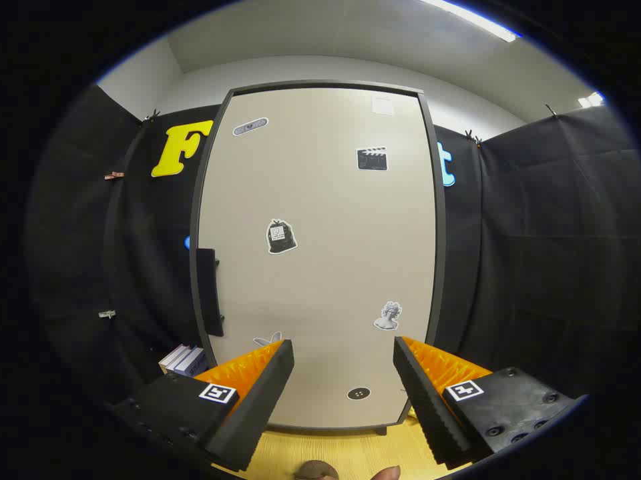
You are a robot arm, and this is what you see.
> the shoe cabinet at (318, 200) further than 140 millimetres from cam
Yep.
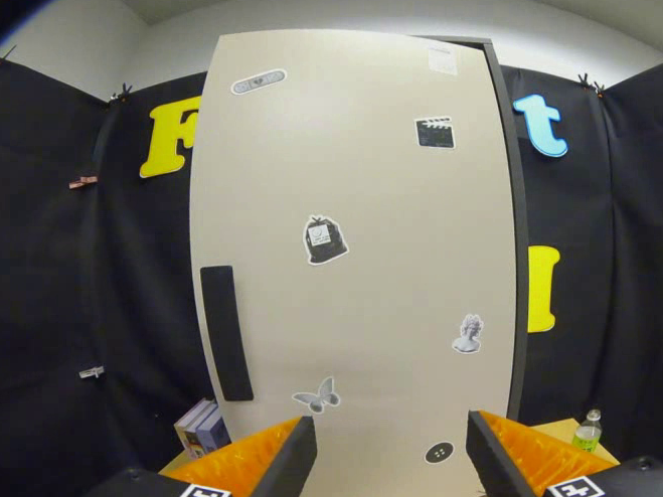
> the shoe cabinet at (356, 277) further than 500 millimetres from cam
Nope.
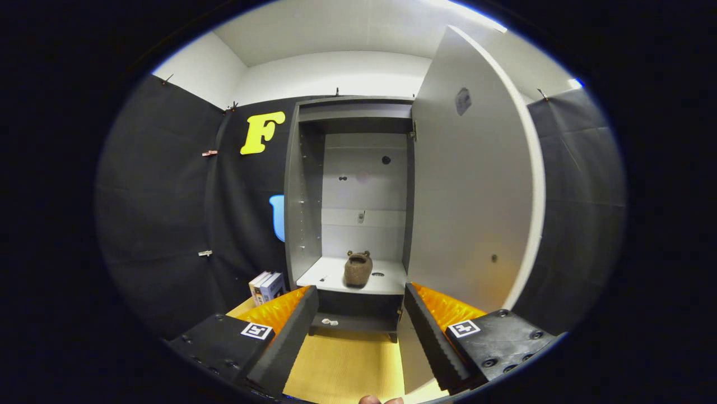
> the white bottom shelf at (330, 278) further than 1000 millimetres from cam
Nope.
